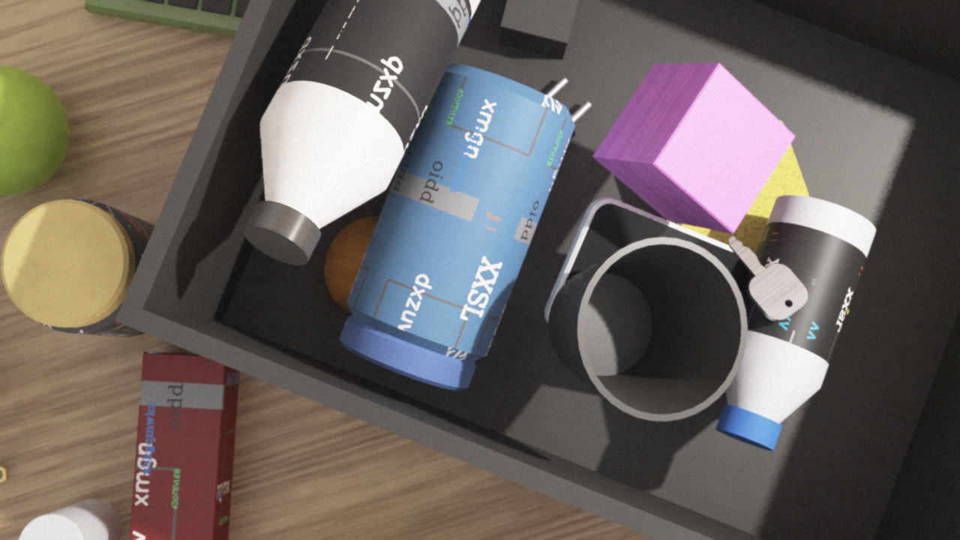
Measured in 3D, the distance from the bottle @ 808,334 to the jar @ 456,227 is 181 mm.
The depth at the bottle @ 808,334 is 596 mm.
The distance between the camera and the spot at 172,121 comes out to 700 mm.
